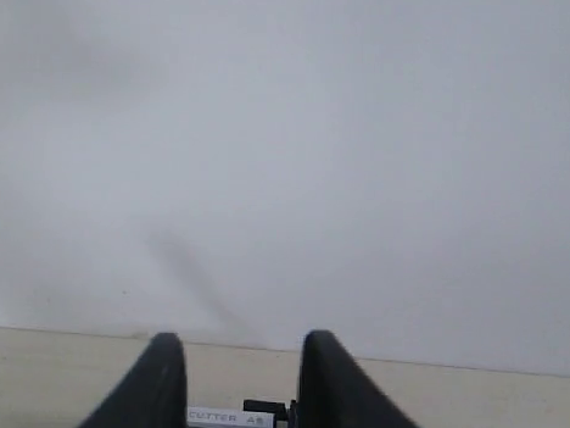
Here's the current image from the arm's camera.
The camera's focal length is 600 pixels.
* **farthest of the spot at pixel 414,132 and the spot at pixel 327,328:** The spot at pixel 327,328.
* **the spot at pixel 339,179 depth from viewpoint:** 57.5 centimeters.
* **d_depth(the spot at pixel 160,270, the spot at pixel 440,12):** 16.7 centimeters.
